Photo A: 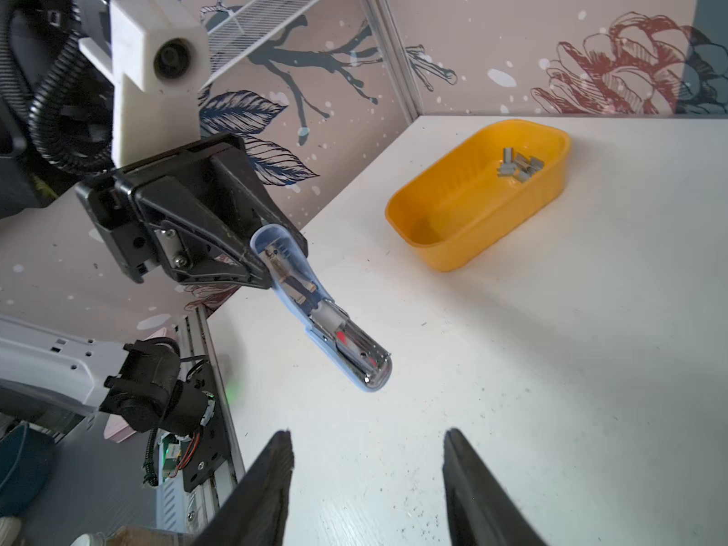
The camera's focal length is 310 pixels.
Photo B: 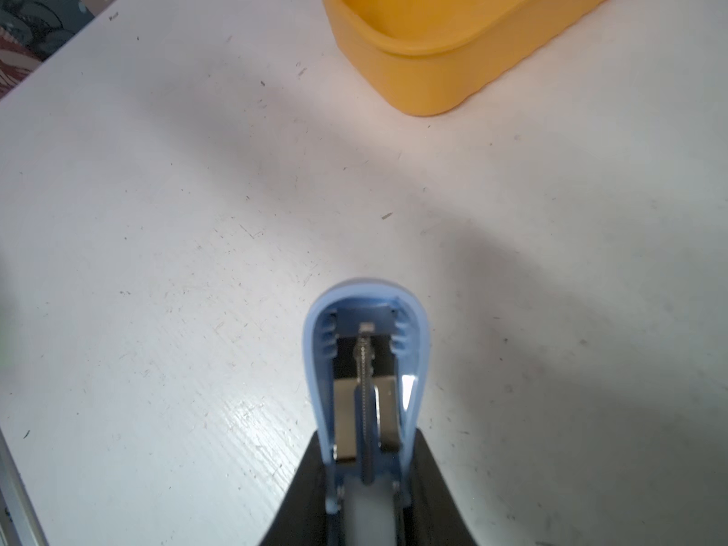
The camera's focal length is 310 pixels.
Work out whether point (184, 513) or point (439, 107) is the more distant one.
point (439, 107)
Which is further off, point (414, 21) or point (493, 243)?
point (414, 21)
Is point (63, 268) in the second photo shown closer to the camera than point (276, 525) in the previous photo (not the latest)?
no
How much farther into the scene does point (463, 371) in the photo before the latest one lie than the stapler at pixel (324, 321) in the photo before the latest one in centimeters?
15.2
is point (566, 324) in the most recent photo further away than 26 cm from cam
no
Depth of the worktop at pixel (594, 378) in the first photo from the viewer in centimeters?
27.6
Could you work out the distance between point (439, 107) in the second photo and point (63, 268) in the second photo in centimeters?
32.2
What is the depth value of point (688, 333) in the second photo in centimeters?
16.3
